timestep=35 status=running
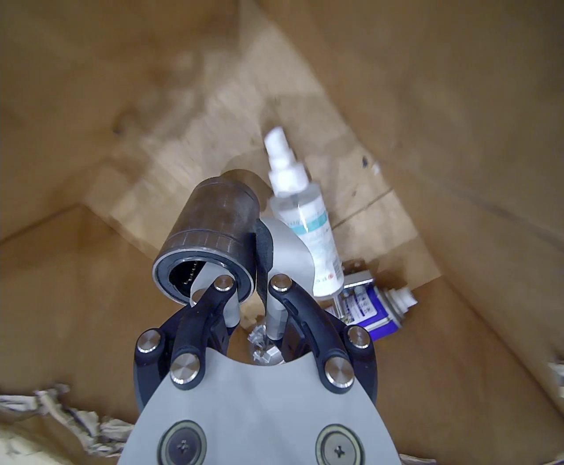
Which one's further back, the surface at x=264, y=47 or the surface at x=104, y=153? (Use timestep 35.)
surface at x=104, y=153
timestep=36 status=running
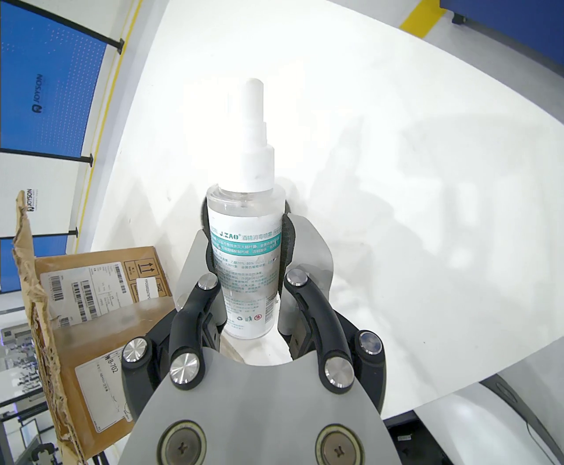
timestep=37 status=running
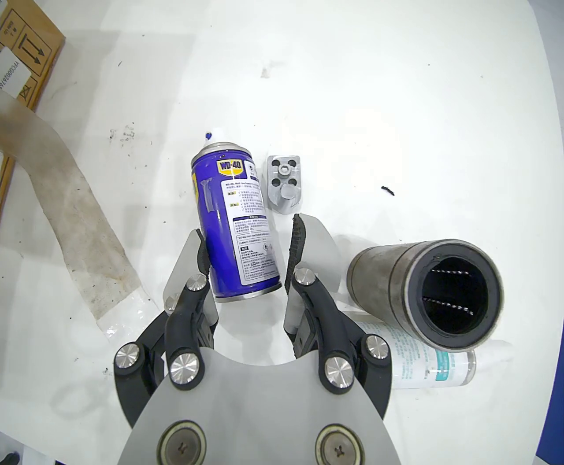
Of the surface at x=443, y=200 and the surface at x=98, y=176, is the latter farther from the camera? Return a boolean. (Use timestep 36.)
True
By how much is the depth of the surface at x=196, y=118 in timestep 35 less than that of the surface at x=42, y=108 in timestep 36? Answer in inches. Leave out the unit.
71.7
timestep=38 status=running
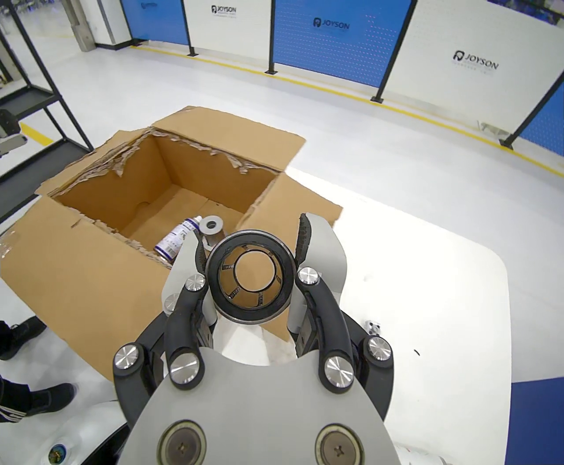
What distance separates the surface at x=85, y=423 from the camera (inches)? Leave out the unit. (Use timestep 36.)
7.8
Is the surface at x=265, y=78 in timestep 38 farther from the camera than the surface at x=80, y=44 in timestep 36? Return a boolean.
True
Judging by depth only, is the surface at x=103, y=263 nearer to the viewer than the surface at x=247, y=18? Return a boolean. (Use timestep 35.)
False
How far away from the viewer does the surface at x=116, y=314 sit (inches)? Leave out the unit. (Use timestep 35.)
6.6
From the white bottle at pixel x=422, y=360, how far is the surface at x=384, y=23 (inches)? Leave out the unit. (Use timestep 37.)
11.4
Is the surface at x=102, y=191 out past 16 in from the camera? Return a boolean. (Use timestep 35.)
False
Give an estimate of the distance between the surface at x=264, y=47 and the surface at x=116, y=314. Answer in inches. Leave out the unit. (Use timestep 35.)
8.8
